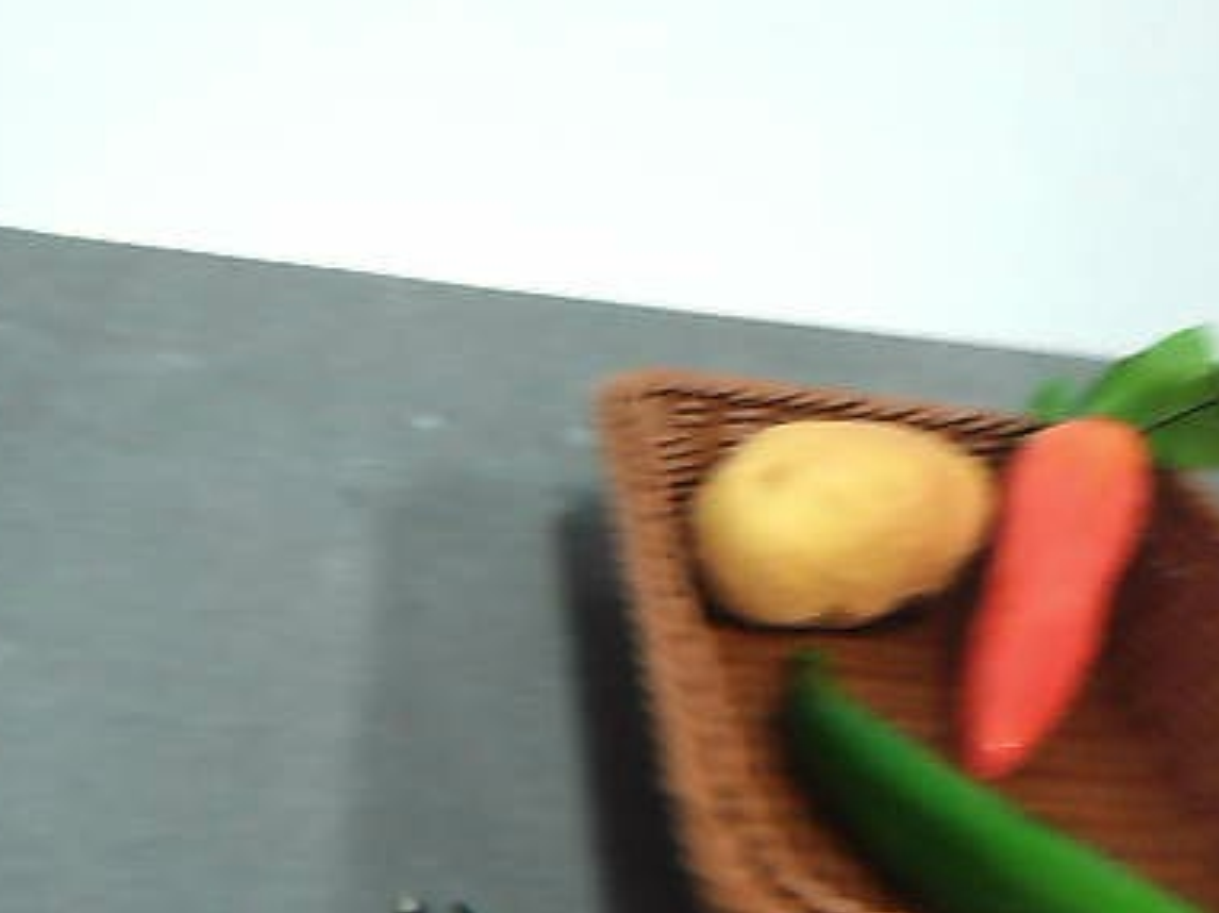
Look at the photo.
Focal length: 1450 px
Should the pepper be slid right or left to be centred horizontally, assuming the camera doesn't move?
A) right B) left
B

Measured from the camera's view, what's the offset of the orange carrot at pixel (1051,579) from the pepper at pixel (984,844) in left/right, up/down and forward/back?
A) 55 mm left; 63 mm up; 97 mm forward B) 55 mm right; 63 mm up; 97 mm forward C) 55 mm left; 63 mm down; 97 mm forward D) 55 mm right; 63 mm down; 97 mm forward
B

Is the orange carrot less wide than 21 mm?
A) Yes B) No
B

